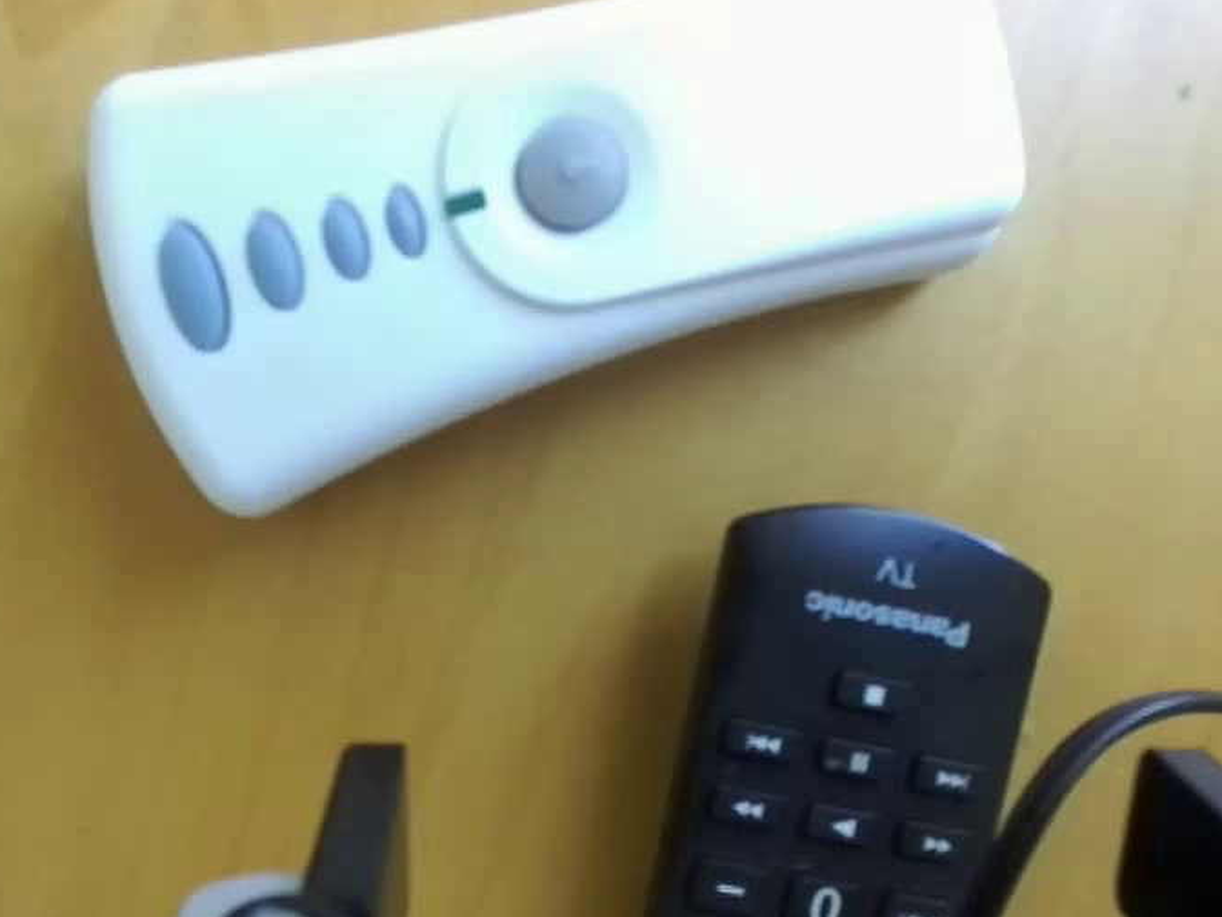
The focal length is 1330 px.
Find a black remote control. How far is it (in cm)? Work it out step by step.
Location: (873, 614)
Edge pixels: (677, 782), (986, 848)
Span in pixels = sqrt((986 - 677)**2 + (848 - 782)**2) = 316 px
True span ~ 4.9 cm
Depth = focal length * true span / span in pixels = 1330 * 4.9 / 316 = 20.6 cm
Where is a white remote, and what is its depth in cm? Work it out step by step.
Location: (420, 217)
Edge pixels: (109, 308), (1022, 158)
Span in pixels = sqrt((1022 - 109)**2 + (308 - 158)**2) = 925 px
True span ~ 13.2 cm
Depth = focal length * true span / span in pixels = 1330 * 13.2 / 925 = 19.0 cm
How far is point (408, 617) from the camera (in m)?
0.216
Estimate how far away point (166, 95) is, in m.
0.175
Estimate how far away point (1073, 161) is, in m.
0.220
